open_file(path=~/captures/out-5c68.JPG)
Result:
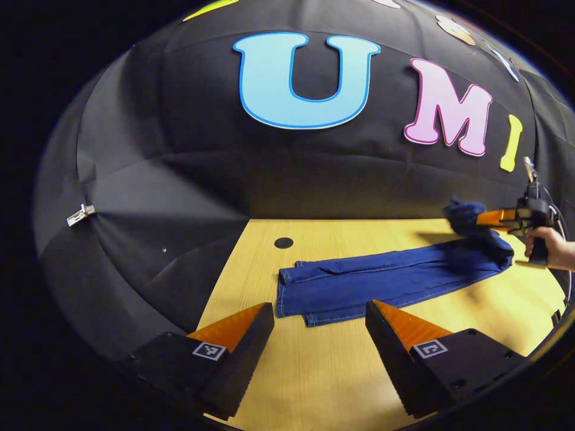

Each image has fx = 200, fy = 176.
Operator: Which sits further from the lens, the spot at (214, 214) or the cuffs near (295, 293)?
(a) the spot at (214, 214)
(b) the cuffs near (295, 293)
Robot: a
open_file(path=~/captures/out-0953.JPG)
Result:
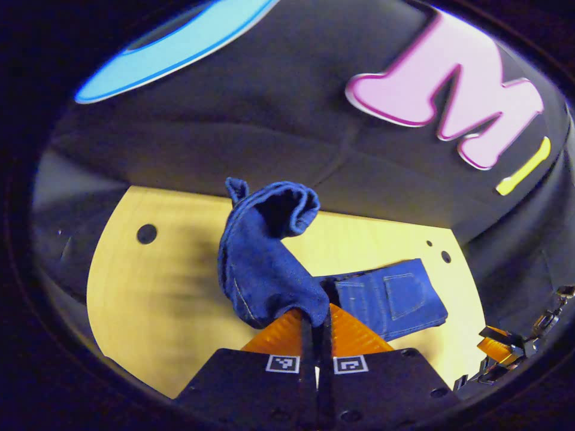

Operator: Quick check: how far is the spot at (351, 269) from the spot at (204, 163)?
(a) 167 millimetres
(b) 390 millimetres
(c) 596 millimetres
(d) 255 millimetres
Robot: b
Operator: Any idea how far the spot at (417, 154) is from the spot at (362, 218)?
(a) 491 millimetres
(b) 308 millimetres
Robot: b
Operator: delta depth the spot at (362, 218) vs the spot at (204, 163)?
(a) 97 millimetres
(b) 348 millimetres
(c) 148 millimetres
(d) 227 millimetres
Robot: d
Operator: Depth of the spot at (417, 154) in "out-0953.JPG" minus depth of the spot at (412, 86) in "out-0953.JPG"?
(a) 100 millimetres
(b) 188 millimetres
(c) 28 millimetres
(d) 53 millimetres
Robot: a
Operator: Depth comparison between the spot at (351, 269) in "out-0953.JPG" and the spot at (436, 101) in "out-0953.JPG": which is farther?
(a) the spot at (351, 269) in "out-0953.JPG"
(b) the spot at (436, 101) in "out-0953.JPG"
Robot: a
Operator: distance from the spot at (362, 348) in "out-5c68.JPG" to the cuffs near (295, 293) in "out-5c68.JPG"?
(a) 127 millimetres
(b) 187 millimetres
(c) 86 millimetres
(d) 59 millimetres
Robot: b
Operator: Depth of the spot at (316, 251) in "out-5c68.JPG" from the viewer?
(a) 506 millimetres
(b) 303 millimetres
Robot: a
